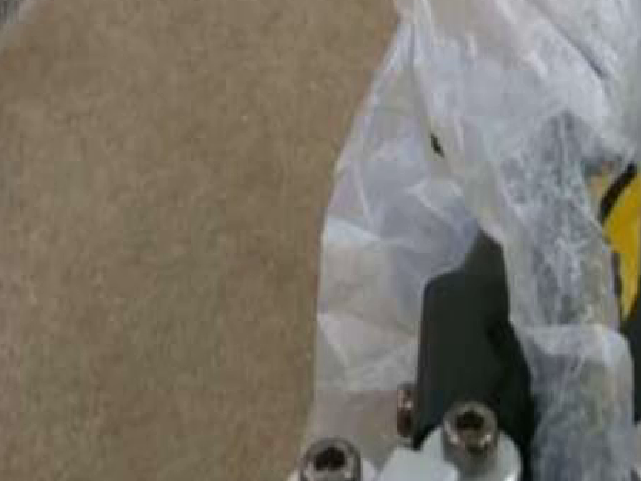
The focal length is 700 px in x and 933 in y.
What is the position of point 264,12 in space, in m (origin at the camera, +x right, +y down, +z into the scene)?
(-0.035, -0.120, 0.505)

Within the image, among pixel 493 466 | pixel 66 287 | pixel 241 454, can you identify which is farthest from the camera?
pixel 66 287

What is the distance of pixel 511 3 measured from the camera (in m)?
0.098

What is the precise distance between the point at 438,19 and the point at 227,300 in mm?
312

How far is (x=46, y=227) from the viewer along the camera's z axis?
0.427 meters

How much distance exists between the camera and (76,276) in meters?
0.413

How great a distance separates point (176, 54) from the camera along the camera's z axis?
486mm

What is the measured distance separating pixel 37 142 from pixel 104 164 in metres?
0.041

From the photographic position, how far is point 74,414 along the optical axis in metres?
0.379

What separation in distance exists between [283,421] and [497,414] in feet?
0.937

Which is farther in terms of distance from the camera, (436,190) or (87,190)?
(87,190)

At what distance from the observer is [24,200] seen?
0.435 meters

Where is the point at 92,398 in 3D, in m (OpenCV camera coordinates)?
(-0.113, 0.061, 0.382)

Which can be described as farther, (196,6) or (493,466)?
(196,6)

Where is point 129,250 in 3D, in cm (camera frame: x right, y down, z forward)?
(-10.4, 0.5, 42.0)

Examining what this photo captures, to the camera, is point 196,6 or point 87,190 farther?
point 196,6

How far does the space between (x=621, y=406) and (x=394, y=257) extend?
0.059 meters

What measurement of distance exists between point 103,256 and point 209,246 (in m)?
0.057

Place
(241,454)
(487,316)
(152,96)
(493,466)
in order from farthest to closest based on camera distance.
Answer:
(152,96) → (241,454) → (487,316) → (493,466)

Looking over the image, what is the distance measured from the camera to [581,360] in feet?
0.288

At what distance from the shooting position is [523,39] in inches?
3.78

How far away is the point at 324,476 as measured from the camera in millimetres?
91

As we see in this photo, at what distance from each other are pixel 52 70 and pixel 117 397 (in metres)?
0.181
